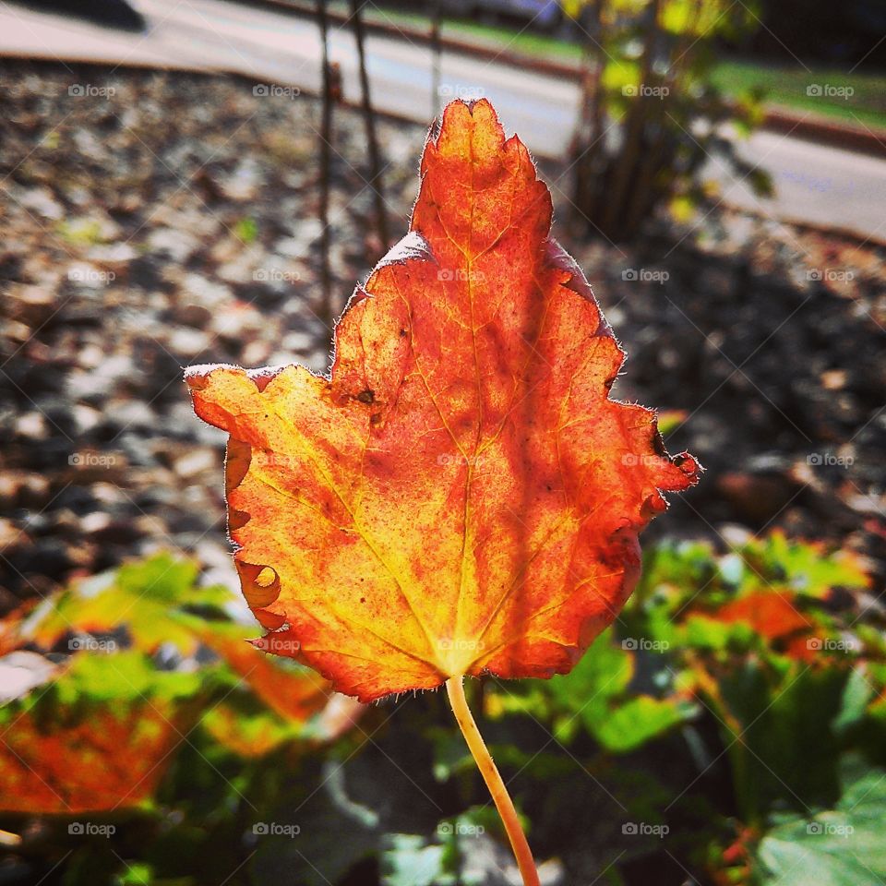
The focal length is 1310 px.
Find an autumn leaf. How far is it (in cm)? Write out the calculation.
Position in the image: (445, 451)
Edge pixels: (380, 696), (519, 142)
Size in the image = sqrt((519 - 380)^2 + (696 - 142)^2) = 571 px
Actual size ≈ 8.0 cm
Depth = focal length * actual size / size in the image = 1310 * 8.0 / 571 = 18.4 cm
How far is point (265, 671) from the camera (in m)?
0.235
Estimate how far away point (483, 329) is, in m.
0.182
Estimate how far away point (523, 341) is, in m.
0.182
